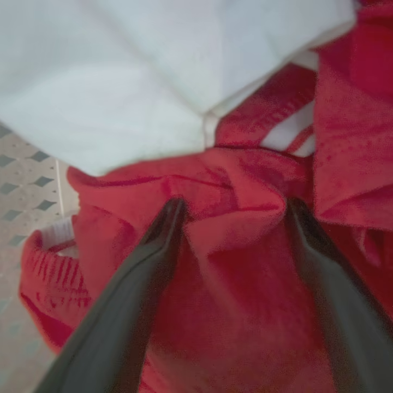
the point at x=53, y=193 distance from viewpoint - 0.163 m
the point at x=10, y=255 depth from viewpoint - 0.143 m
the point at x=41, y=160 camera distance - 0.153 m
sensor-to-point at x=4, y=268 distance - 0.139 m
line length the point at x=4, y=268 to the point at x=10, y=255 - 0.006 m
